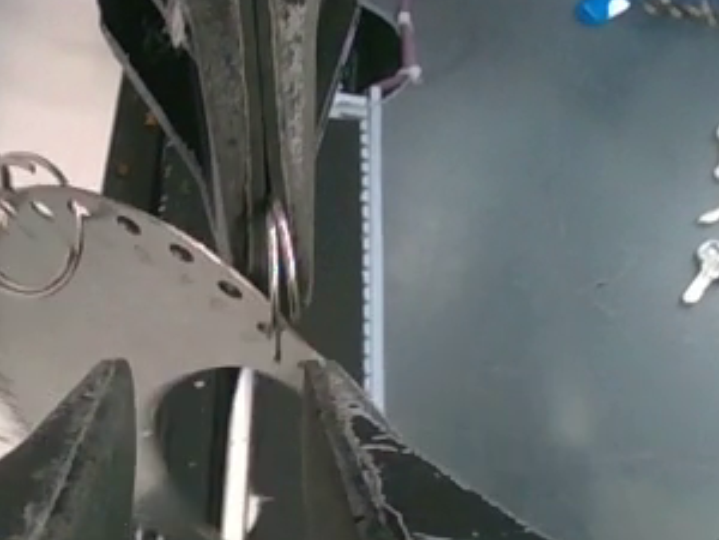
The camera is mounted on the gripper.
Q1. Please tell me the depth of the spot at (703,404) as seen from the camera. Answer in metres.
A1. 0.595 metres or so.

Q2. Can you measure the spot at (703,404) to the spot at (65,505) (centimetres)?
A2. It's about 55.0 centimetres.

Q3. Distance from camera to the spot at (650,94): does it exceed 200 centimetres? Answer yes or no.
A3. no

